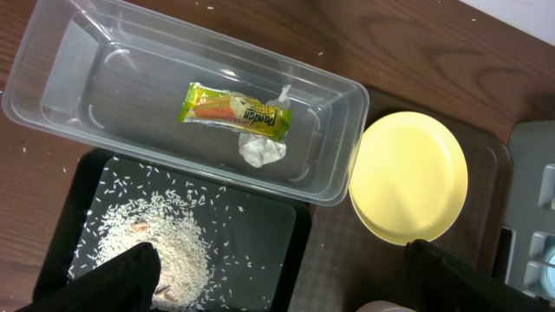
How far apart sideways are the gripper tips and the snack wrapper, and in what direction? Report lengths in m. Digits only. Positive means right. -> -0.066
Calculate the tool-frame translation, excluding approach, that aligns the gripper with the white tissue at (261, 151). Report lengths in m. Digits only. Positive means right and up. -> (-0.022, -0.072)
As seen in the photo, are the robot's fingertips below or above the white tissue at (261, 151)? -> below
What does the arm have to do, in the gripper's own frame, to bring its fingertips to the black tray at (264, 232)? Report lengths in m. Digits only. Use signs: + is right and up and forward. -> (-0.019, -0.184, 0.222)
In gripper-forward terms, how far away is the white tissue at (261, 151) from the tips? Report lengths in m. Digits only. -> 0.239
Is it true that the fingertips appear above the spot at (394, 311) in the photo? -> yes
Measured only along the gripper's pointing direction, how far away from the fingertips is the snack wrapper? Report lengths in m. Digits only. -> 0.259
